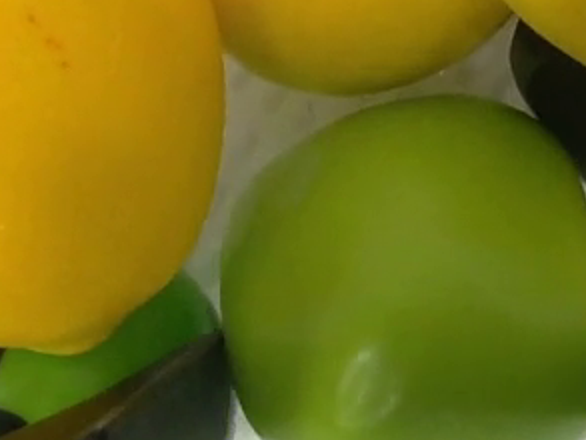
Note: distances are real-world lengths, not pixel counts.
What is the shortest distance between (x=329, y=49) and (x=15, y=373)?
7.2cm

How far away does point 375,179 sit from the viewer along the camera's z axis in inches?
4.99

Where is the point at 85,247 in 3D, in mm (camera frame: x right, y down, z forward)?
(-27, 4, 109)

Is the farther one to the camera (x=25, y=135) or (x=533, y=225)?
(x=533, y=225)

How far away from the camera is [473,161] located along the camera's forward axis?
126mm

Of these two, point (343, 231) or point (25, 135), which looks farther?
point (343, 231)

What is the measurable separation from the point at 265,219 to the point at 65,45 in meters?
0.047

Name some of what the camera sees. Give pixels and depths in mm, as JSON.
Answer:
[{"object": "green fruit", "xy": [415, 295], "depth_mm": 118}]

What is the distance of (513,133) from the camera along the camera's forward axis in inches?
5.18

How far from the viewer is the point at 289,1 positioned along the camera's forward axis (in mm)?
126

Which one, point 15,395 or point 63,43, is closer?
point 63,43

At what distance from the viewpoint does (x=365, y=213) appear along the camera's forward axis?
0.125 metres

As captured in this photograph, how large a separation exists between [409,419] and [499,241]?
3.1 centimetres

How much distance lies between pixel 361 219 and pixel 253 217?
0.074 feet

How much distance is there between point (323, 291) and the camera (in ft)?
0.407

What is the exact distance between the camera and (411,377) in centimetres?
11.8

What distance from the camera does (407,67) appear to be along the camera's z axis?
13.7 centimetres

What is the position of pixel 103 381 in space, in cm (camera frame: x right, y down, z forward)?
(-3.1, 2.7, 13.6)
